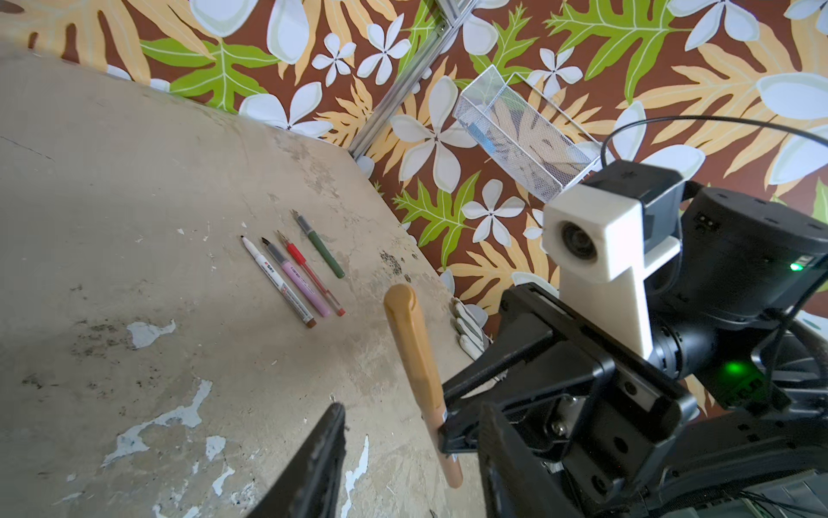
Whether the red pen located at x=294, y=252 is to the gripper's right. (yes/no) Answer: No.
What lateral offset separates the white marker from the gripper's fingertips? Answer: Left 170mm.
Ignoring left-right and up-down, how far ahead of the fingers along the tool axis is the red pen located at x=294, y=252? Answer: About 284mm.
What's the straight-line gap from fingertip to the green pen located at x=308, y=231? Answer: About 384mm.
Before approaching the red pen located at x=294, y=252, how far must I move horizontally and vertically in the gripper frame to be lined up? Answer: Left 156mm / down 83mm.
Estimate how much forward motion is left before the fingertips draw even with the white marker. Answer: About 235mm.
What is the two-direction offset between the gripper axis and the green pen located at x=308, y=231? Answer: Left 155mm / down 78mm.
